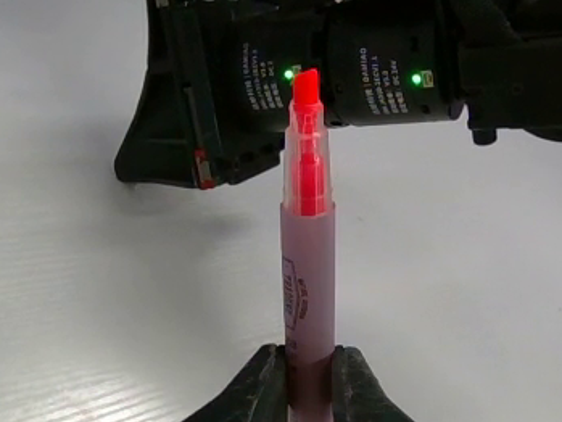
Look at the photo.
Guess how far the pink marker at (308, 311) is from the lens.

about 131 mm

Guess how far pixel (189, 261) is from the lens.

about 363 mm

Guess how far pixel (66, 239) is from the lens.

about 343 mm

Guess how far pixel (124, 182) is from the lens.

about 372 mm

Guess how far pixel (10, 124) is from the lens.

about 379 mm

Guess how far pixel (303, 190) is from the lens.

about 122 mm

